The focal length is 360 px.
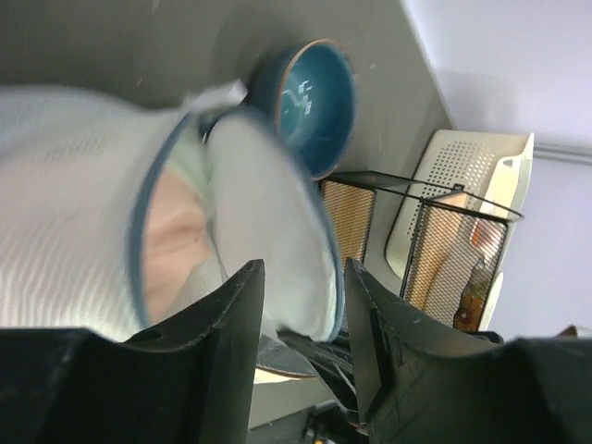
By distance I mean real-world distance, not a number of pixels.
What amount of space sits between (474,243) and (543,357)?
0.417m

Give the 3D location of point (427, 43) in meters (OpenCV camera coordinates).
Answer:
(0.245, -0.346, 0.690)

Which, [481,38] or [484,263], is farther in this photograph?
[481,38]

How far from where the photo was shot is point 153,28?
11.07 inches

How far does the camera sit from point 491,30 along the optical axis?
1.993 feet

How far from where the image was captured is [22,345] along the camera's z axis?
1.30 inches

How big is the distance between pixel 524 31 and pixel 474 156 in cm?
23.7

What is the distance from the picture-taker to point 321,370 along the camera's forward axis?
241mm

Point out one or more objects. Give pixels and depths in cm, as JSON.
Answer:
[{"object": "blue bowl", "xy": [310, 102], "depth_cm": 42.3}]

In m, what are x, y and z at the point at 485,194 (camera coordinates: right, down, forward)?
(0.356, -0.054, 0.693)

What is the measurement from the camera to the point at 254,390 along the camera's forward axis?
1.732ft

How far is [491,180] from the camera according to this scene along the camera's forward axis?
70.1cm

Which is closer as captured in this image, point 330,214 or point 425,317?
point 425,317

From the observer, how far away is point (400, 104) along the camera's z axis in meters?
0.656

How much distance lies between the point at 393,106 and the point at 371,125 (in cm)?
8.0

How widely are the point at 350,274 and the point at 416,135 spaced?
0.699m

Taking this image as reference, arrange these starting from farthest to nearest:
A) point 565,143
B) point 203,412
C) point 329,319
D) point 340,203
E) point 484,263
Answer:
point 565,143, point 340,203, point 484,263, point 329,319, point 203,412

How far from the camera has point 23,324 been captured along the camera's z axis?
15.7 cm
